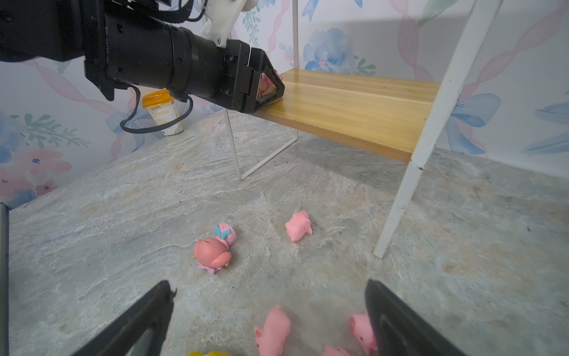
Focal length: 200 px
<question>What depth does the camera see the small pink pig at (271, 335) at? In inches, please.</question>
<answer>7.8 inches</answer>
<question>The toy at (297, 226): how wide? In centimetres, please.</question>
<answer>3.8 centimetres</answer>
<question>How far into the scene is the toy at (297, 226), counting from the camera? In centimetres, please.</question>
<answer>29.7 centimetres</answer>
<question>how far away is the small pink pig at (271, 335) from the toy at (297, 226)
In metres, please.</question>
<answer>0.131 metres</answer>
